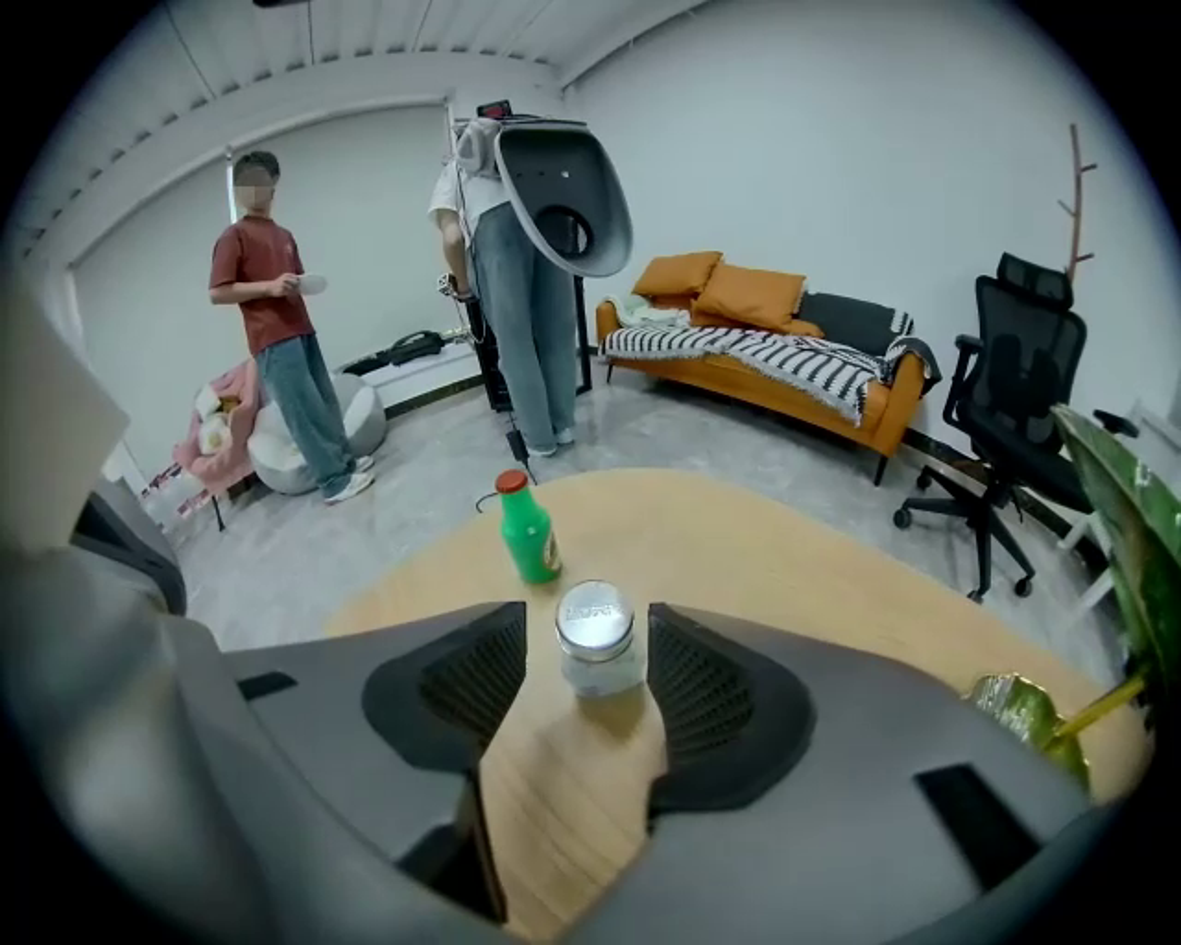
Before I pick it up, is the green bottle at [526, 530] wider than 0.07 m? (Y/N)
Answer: N
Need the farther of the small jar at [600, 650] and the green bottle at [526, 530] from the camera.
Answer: The green bottle
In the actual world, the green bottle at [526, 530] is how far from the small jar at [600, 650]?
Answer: 9.8 cm
